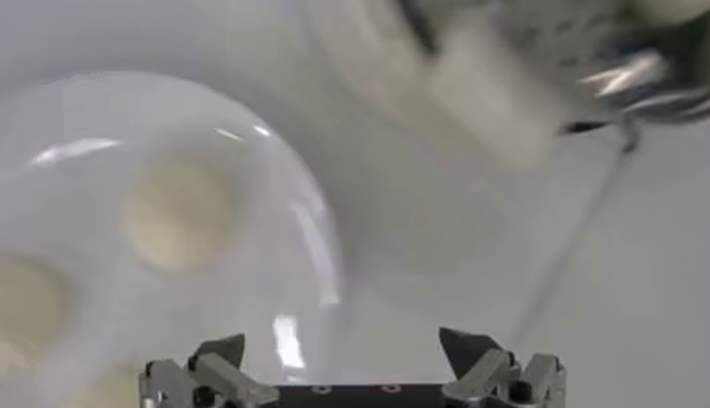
Is the camera more than 20 cm away from the plate at pixel <292, 187>? Return a boolean.
=> true
Is the camera more than 25 cm away from the spot at <576, 267>? Return a boolean.
=> true
Is the camera more than 70 cm away from the spot at <290, 190>? Return a boolean.
=> false
Is the camera more than 120 cm away from the spot at <494, 293>? Return a boolean.
=> false
Is the camera more than 100 cm away from the spot at <653, 257>? Return a boolean.
=> false
Is the camera more than 70 cm away from the spot at <24, 158>? Return a boolean.
=> false
